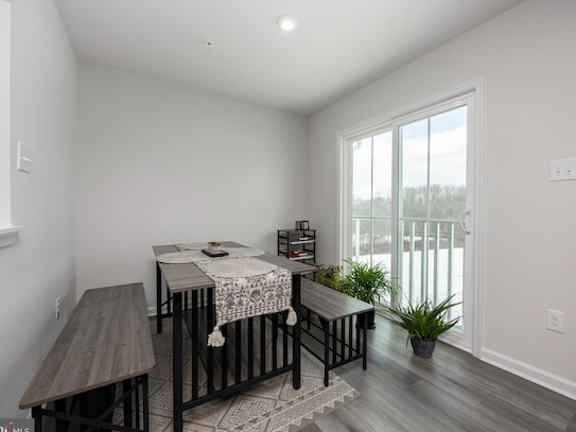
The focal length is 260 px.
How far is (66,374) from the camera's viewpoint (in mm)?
1069

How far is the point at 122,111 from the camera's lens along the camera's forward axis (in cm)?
274

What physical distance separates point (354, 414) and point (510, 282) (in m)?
1.38

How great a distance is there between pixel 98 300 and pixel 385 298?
2537 millimetres

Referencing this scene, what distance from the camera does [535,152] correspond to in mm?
1627

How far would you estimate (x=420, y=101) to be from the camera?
7.44ft

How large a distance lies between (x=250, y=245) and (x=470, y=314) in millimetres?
2434

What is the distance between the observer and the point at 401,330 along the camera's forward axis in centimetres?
240

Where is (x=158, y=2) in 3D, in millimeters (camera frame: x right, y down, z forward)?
(-858, -1426, 1794)

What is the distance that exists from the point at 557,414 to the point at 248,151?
346 centimetres

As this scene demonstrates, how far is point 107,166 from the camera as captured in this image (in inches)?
106

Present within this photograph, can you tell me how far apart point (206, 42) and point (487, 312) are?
306 centimetres

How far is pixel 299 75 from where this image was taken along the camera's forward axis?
8.89ft

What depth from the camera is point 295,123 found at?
3.81 m

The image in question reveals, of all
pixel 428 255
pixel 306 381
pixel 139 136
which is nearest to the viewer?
pixel 306 381

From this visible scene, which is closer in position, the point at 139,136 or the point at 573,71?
the point at 573,71

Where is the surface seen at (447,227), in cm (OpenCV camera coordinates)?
(137, 10, 218)

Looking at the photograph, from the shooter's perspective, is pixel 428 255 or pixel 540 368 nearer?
pixel 540 368

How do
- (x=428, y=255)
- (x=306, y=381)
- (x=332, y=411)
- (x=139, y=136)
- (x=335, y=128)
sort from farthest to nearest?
(x=335, y=128)
(x=139, y=136)
(x=428, y=255)
(x=306, y=381)
(x=332, y=411)

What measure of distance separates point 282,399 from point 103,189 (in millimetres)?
2502

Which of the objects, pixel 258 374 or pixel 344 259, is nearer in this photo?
pixel 258 374

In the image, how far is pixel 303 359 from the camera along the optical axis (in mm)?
1989

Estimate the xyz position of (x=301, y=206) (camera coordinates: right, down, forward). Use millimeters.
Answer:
(218, -143, 3879)
